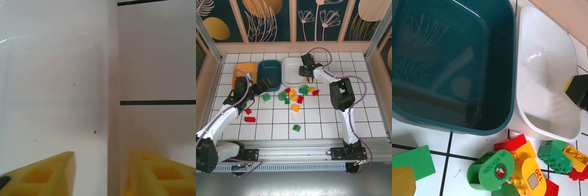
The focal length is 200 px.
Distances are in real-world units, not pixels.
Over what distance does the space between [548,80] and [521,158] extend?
211mm

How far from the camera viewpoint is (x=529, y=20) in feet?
1.320

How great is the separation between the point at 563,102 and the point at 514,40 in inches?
6.93

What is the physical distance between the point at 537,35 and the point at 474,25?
15.3cm

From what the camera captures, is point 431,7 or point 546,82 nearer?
point 431,7

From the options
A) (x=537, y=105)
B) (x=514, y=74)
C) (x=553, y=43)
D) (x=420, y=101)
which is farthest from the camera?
(x=553, y=43)

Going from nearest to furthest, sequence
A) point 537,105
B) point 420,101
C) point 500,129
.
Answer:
point 500,129, point 420,101, point 537,105

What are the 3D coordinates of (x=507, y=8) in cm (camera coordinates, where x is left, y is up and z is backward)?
(-3.0, 14.9, -33.6)

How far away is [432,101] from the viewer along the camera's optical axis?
27.1cm

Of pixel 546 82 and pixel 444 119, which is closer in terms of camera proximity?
pixel 444 119

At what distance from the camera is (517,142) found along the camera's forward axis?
0.971 ft

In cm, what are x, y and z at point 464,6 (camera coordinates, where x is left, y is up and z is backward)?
(4.4, 15.6, -34.7)

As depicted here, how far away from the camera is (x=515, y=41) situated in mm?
312

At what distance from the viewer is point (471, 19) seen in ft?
1.166

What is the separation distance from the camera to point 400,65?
0.261 meters

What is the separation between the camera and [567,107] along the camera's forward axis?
386 millimetres

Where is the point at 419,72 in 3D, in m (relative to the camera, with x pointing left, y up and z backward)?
(0.094, 0.034, -0.273)

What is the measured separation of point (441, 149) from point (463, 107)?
0.222 feet

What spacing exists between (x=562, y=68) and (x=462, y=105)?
10.47 inches

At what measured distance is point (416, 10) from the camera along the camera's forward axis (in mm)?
298

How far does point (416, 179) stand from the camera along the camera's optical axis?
20.4 cm

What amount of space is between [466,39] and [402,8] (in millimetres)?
99
